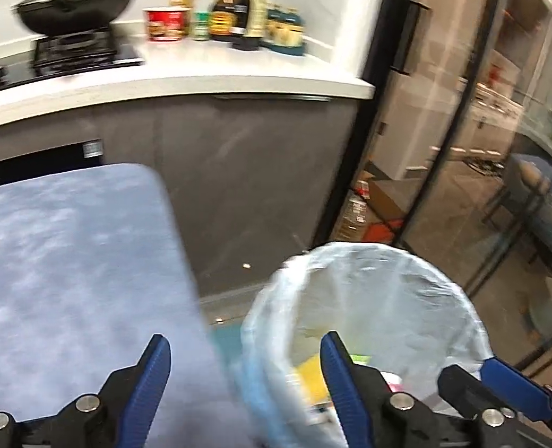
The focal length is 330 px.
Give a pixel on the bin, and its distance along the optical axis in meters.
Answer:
(370, 311), 0.405 meters

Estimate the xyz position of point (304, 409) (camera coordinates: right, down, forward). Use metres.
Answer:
(0.023, 0.129, 0.203)

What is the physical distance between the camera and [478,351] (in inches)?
11.13

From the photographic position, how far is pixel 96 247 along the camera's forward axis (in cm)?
28.7

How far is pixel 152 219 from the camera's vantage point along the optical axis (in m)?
0.335

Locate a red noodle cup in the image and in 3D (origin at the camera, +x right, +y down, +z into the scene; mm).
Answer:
(166, 23), at (-291, -581, 764)

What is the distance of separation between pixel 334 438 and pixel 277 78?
0.643 metres

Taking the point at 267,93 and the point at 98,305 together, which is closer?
the point at 98,305

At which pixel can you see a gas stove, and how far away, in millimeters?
[78, 55], 583 millimeters

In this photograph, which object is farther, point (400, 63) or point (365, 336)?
point (400, 63)

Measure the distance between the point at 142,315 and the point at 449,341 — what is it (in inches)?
13.33

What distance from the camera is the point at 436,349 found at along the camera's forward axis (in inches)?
13.87

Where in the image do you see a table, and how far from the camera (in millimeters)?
[57, 254], 269 millimeters

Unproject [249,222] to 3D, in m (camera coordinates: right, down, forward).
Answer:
(-0.075, -0.003, 0.917)

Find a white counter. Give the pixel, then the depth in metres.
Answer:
[189,73], 0.564 metres

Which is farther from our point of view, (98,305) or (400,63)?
(400,63)

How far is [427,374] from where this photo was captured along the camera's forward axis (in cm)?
33.9

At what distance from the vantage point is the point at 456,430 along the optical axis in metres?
0.066

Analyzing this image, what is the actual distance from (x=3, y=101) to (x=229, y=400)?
60.6cm

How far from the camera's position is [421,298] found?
36.9 cm

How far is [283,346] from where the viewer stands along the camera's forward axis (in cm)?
23.7

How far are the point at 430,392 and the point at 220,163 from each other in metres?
0.619
